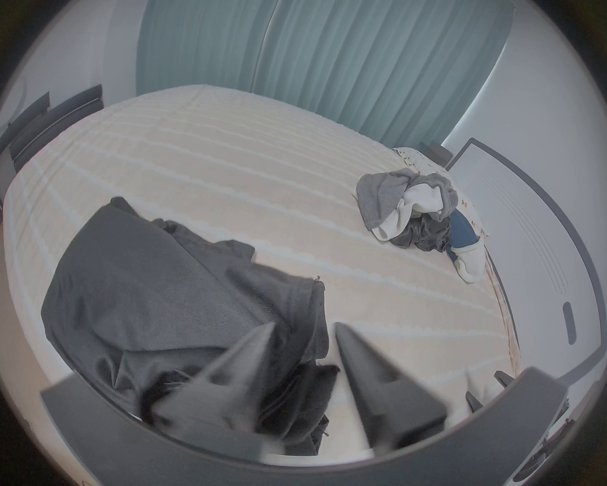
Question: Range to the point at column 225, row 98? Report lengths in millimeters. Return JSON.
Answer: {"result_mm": 609}

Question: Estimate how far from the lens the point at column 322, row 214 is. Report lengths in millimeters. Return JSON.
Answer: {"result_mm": 277}

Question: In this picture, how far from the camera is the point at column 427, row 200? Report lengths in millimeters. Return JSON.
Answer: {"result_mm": 254}

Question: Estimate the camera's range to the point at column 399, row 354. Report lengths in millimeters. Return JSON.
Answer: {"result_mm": 170}

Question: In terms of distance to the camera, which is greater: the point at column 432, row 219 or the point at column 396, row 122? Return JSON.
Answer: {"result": "point at column 396, row 122"}

